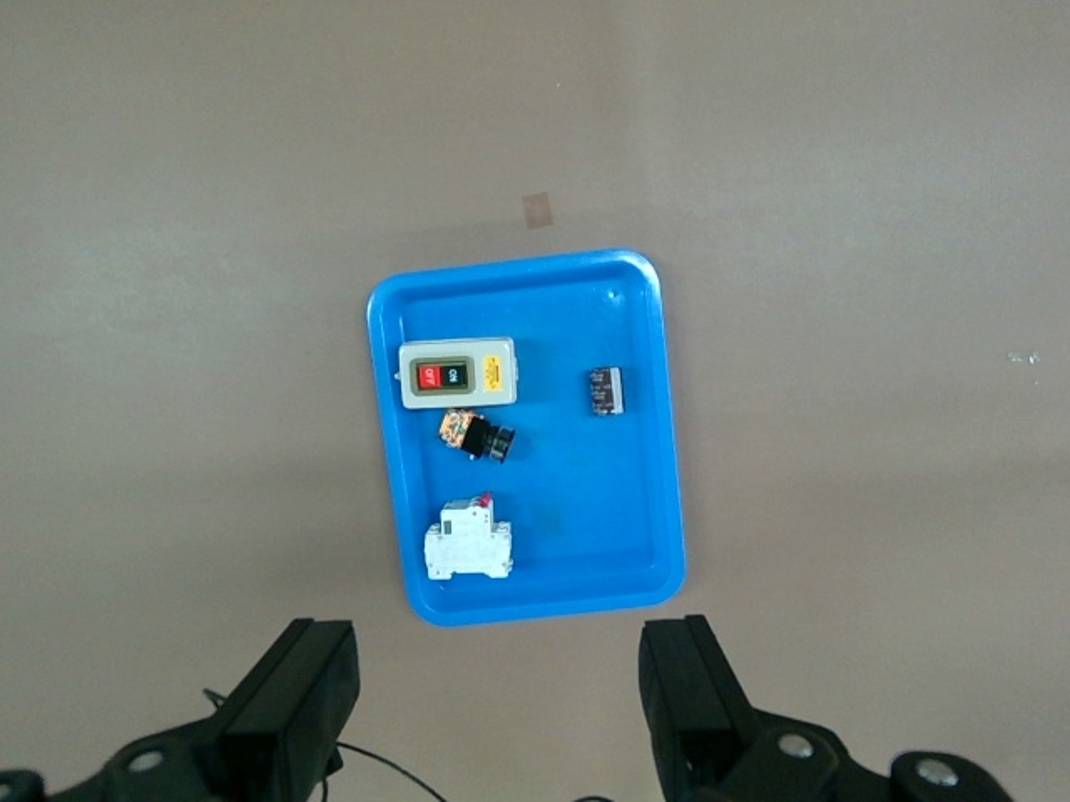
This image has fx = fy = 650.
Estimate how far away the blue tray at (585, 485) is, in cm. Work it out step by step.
Actual size ~ 32.7 cm
Edge pixels: (509, 263), (548, 615)
Apparent size = sqrt((548 - 509)**2 + (615 - 263)**2) = 354 px
Distance = focal length * actual size / apparent size = 650 * 32.7 / 354 = 60.0 cm
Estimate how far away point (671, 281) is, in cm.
59.7
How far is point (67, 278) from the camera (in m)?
0.605
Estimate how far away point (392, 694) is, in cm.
65.1
